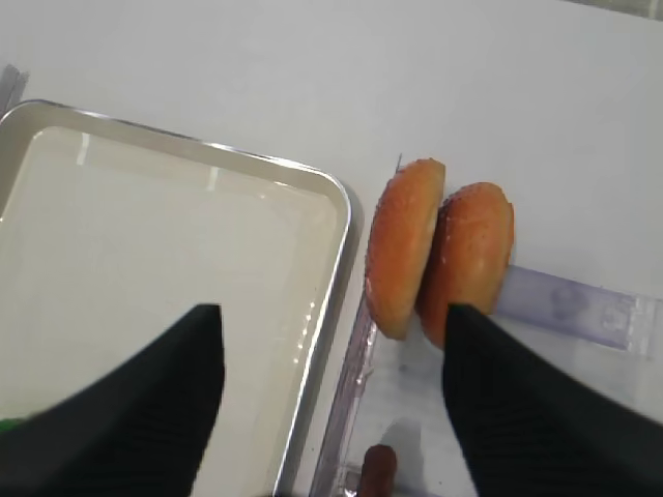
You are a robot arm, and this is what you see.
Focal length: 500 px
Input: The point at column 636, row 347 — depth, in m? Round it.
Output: about 0.31 meters
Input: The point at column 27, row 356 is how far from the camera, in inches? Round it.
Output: about 13 inches
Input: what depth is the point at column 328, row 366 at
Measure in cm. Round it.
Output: about 33 centimeters
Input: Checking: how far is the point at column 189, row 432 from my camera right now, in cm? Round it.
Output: about 10 centimeters
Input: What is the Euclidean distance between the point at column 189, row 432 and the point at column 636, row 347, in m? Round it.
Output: about 0.30 meters
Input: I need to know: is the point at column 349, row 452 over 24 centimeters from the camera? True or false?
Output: true
